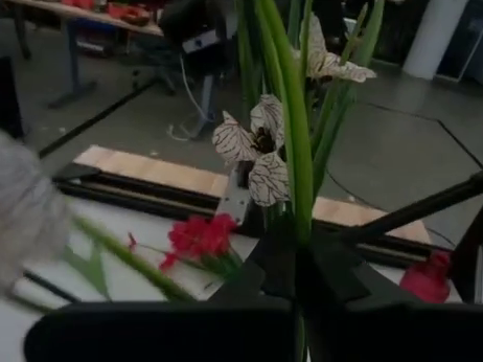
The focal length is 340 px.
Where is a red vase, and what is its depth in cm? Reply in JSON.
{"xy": [424, 281], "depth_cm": 45.1}
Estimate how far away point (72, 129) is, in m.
2.577
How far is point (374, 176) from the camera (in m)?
2.947
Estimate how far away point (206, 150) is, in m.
2.727
